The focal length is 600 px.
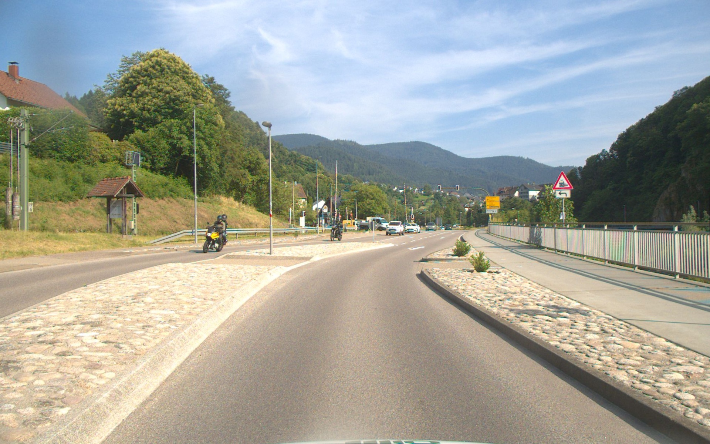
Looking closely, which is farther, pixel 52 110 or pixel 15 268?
pixel 52 110

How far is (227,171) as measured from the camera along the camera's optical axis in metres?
75.1

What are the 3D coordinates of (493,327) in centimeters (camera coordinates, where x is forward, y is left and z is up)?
(861, -191, -150)

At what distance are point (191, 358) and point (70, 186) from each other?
161 ft

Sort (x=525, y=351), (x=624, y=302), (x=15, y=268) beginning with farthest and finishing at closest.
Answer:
1. (x=15, y=268)
2. (x=624, y=302)
3. (x=525, y=351)

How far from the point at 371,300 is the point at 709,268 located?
684 centimetres

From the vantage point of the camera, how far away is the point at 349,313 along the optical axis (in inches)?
395

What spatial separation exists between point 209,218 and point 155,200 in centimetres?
895

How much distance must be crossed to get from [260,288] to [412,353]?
7.48m

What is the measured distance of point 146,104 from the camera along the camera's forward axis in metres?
68.9

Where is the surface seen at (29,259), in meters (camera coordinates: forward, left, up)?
(21.68, 12.05, -1.44)

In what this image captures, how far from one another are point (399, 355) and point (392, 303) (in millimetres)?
4880

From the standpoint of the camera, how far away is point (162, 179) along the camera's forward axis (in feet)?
230

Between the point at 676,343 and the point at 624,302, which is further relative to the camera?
the point at 624,302

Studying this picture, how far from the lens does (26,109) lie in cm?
5871

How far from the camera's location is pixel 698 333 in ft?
23.6

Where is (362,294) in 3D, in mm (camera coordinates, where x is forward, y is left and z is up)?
(13358, -49, -1616)

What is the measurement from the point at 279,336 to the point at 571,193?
1998 cm

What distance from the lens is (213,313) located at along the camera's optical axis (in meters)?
8.96

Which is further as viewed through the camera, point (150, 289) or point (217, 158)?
point (217, 158)

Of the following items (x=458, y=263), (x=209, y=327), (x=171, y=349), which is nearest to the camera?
(x=171, y=349)

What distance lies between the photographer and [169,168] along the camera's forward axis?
69413mm

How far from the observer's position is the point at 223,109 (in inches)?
3120
